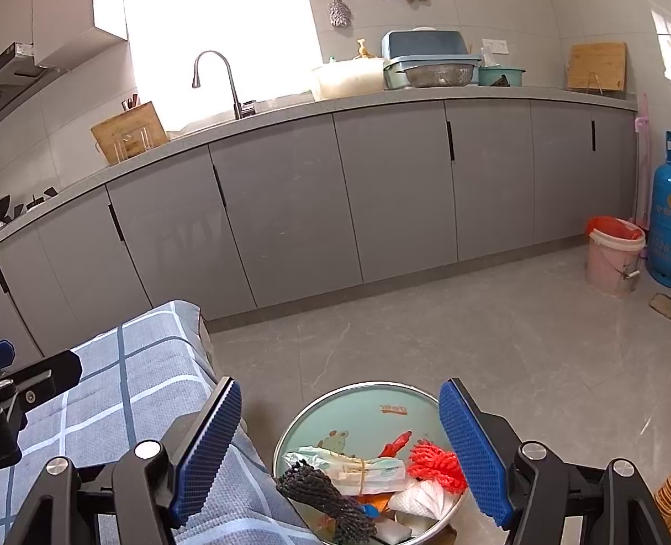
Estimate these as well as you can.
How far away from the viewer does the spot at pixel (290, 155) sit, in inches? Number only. 42.8
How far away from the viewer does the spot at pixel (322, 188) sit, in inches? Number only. 45.3
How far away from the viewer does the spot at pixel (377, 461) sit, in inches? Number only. 14.4
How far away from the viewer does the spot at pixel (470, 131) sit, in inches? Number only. 44.0
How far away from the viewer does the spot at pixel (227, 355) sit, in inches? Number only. 47.5
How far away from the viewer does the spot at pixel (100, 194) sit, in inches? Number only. 40.1
